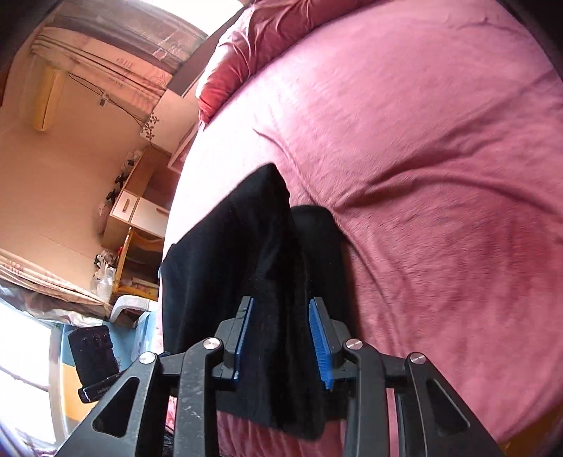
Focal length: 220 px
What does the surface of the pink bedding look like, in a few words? Soft, plain and wrinkled
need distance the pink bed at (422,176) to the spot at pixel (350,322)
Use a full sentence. A straight line from the pink bed at (422,176) to the spot at pixel (350,322) would be 0.140 meters long.
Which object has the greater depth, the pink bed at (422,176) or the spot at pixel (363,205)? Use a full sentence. Of the pair the pink bed at (422,176) and the spot at pixel (363,205), the one farther out is the spot at pixel (363,205).
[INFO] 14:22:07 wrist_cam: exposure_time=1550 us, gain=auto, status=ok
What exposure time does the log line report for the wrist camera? 1550 us
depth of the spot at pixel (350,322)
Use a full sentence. Measured from the camera, the spot at pixel (350,322) is 0.154 meters away.
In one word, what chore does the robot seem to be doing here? Folding
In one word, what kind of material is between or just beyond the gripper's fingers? Fabric
